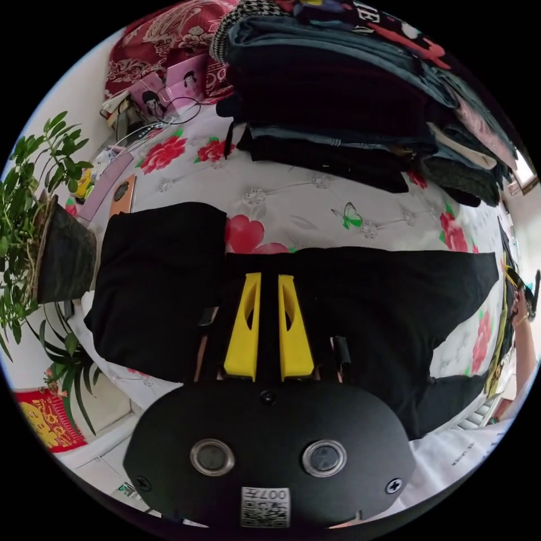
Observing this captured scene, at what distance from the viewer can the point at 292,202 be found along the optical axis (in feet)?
0.699

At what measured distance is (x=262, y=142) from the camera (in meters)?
0.195

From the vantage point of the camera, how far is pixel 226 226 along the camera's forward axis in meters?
0.208

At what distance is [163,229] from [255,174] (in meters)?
0.159

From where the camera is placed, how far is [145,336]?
163 mm

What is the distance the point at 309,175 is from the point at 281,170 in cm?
4.6

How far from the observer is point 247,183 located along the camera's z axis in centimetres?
21.9

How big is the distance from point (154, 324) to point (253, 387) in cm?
18.9

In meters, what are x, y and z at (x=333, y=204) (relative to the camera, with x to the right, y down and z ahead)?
(0.092, -0.104, 0.212)

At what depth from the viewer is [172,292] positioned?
0.572 feet

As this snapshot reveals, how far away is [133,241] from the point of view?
174 mm

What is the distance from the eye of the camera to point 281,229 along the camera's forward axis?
0.206 meters

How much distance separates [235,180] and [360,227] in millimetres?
204

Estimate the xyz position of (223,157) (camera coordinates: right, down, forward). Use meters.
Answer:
(-0.087, -0.209, 0.232)

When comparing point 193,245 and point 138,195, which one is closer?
point 193,245

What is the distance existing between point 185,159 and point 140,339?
0.321 metres

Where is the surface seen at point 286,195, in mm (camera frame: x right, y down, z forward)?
(21, -115, 215)

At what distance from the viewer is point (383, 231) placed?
0.206 meters

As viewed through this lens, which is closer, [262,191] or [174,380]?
[174,380]

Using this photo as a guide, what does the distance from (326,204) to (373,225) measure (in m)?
0.081

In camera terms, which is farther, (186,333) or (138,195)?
(138,195)
